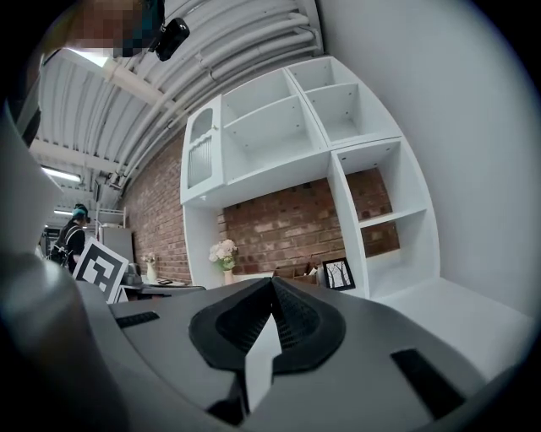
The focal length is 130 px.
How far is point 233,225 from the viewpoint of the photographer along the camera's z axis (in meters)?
0.84

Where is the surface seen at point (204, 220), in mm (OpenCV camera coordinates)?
(-390, 29, 687)

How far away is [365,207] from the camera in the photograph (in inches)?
22.90

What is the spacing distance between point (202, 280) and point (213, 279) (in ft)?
0.25

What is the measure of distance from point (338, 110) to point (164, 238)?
1.84m

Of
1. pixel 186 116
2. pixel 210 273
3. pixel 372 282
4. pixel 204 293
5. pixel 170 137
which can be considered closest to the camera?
pixel 204 293

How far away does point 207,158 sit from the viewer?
1.790 feet

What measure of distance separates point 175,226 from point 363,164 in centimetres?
150.8

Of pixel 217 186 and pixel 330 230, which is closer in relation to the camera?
pixel 217 186

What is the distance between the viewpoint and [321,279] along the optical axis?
1.738 feet

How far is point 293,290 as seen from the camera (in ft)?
0.26

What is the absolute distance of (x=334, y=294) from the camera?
72 mm

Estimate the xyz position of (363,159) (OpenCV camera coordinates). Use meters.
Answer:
(0.363, -0.222, 0.422)

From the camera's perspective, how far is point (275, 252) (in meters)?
0.73

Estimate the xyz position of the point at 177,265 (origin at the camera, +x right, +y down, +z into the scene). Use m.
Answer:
(-0.906, 0.483, 1.027)

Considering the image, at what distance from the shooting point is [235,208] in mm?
846

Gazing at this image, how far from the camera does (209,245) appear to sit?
0.68 m

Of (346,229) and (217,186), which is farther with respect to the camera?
(217,186)

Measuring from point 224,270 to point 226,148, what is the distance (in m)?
0.63

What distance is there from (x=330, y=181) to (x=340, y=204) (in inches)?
5.24

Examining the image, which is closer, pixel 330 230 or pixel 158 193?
pixel 330 230

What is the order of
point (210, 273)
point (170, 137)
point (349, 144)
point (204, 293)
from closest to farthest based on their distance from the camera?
point (204, 293) → point (349, 144) → point (210, 273) → point (170, 137)

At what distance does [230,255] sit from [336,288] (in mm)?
508
